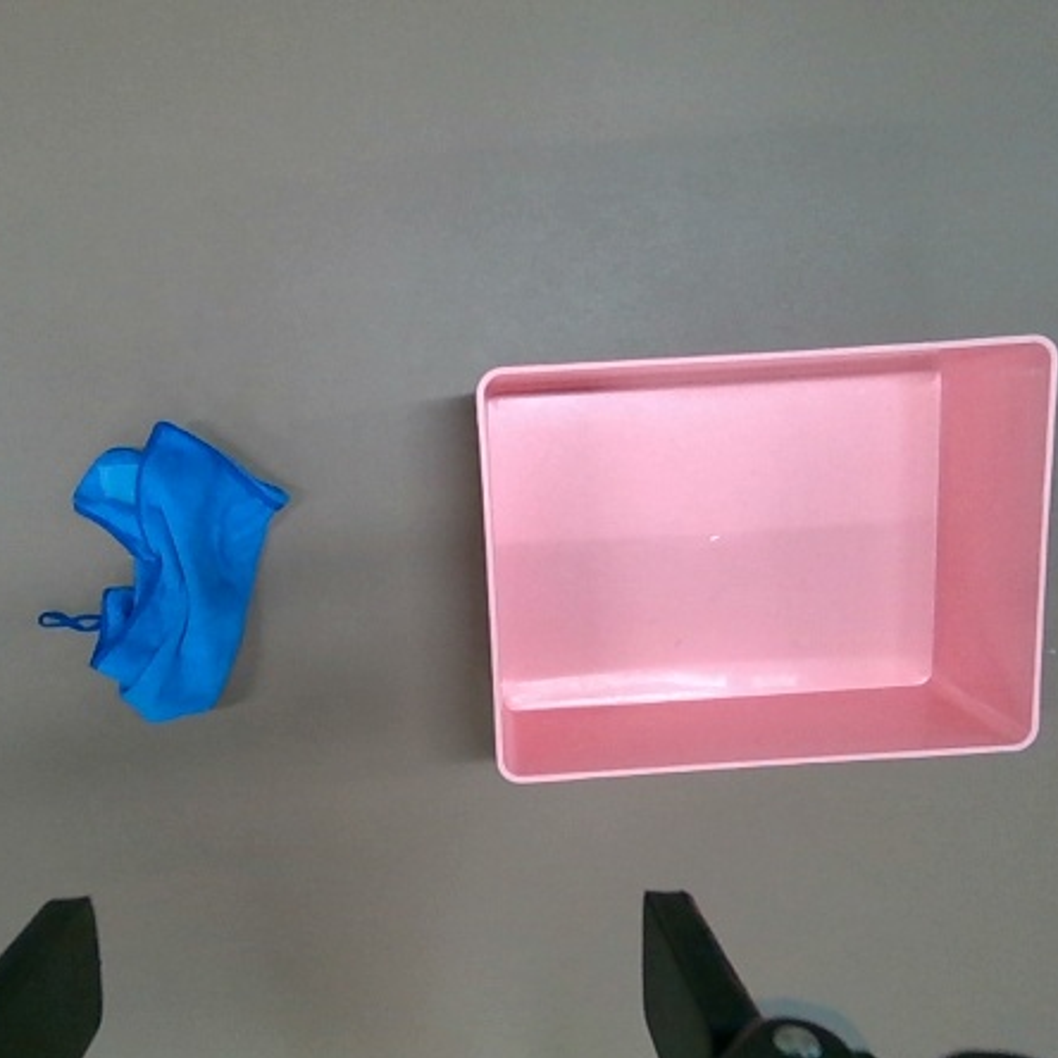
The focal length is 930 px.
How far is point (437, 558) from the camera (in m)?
0.62
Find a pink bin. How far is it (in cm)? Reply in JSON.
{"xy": [768, 558], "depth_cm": 61.6}
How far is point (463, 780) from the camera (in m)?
0.65
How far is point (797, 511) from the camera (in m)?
0.61
